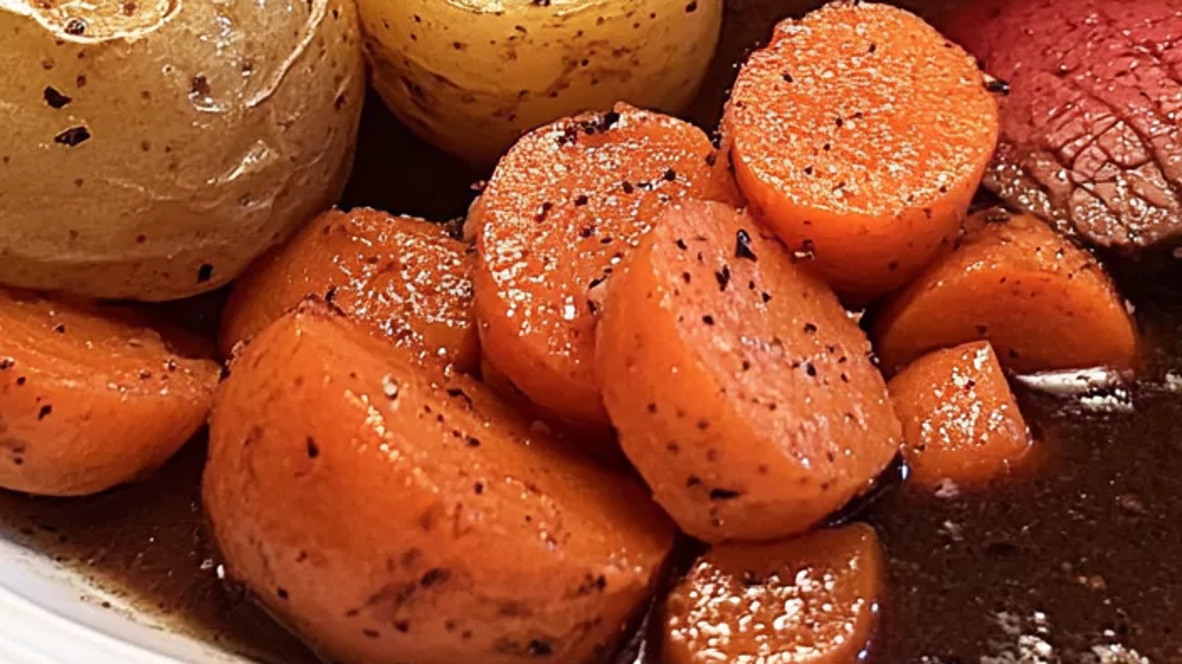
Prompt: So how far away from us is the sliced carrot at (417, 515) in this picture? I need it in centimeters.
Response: 26.7 centimeters

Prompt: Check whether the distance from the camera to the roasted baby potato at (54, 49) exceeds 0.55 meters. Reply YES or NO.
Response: NO

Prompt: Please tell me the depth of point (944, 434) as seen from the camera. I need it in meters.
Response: 0.299 meters

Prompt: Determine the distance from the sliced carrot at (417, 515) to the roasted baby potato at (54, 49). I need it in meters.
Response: 0.057 meters

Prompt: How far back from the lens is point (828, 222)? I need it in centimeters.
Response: 30.0 centimeters

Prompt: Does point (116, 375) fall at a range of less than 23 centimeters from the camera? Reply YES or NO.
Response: NO

